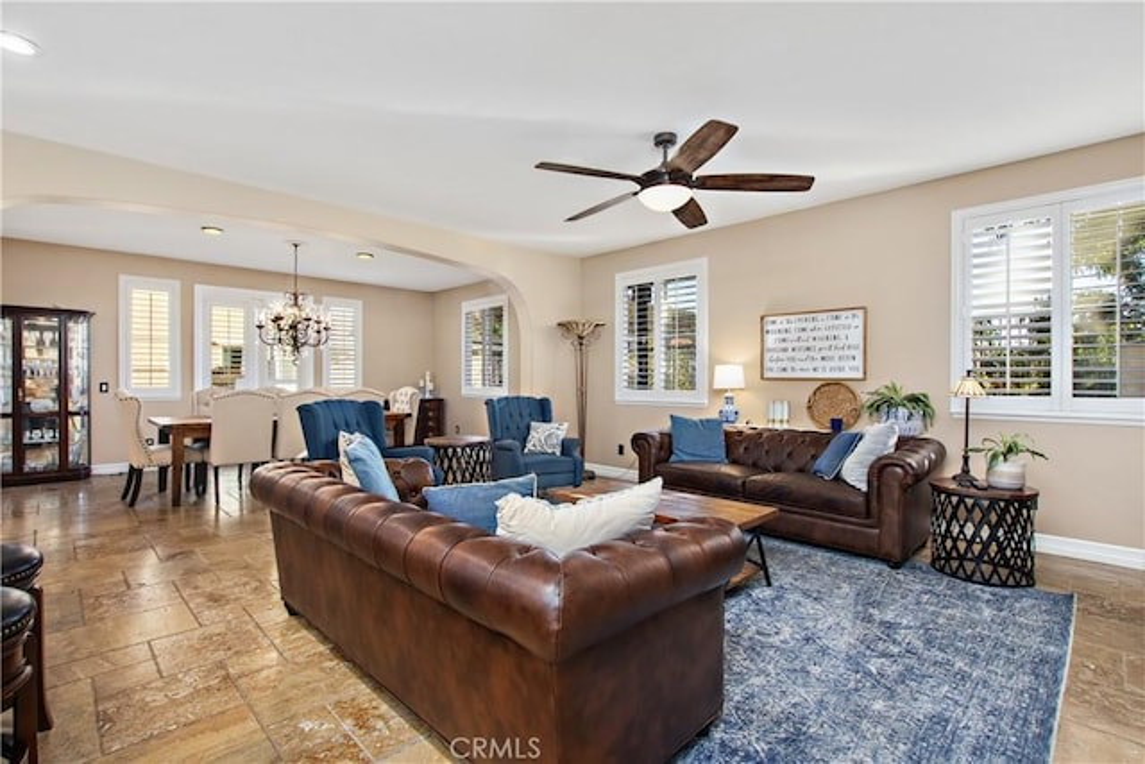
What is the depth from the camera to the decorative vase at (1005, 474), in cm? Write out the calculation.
Edge pixels: (986, 475), (1025, 475)
Actual span across the view ≈ 23.7 cm
Apparent span = 1025 - 986 = 39 px
Focal length ≈ 560 px
Distance from the camera = focal length × actual span / apparent span = 560 × 23.7 / 39 = 340.3 cm
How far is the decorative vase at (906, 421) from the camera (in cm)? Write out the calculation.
Edge pixels: (880, 421), (926, 421)
Actual span across the view ≈ 34.1 cm
Apparent span = 926 - 880 = 46 px
Distance from the camera = focal length × actual span / apparent span = 560 × 34.1 / 46 = 415.1 cm
